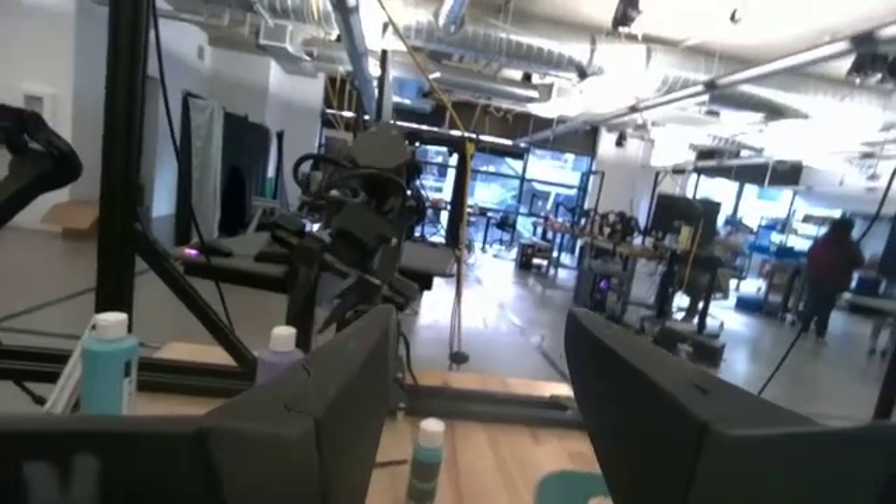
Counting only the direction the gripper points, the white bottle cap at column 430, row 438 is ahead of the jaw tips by 28.6 centimetres.
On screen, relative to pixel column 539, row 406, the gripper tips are higher.
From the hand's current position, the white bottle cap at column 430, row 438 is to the left.
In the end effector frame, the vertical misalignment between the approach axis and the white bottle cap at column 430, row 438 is 29.7 centimetres down.
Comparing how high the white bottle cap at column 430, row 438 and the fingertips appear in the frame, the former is lower.
